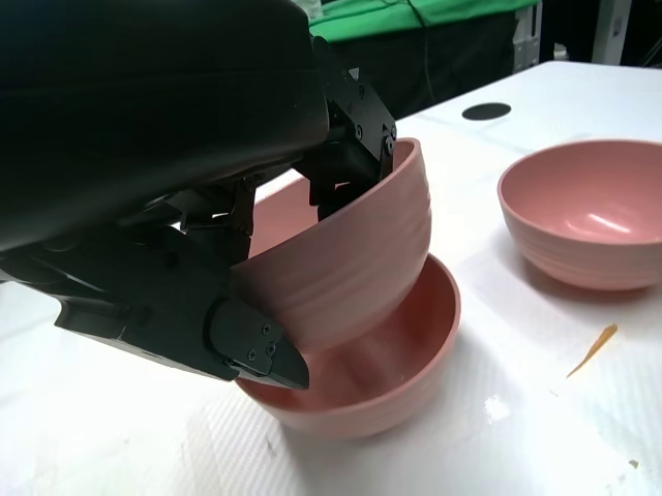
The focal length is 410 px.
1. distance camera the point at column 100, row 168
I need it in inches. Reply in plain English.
2.2 in from the camera.
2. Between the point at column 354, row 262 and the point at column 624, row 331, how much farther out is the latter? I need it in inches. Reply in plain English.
About 4.0 in.
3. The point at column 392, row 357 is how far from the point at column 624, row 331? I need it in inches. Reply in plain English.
They're about 5.1 in apart.
